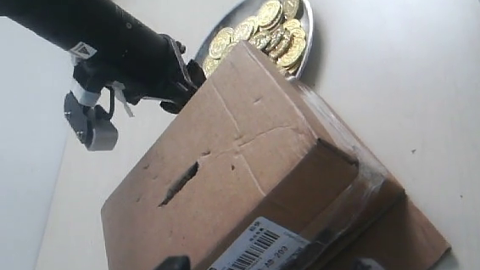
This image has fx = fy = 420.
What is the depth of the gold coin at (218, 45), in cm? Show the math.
Real span ≈ 4.3 cm
Edges: (211, 57), (229, 27)
Span in pixels = √((229 − 211)² + (57 − 27)²) = 35 px
Depth = focal length × real span ÷ span in pixels = 420 × 4.3 ÷ 35 = 51.6 cm
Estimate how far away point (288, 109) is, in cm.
25.3
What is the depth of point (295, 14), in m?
0.444
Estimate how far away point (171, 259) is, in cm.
11.0
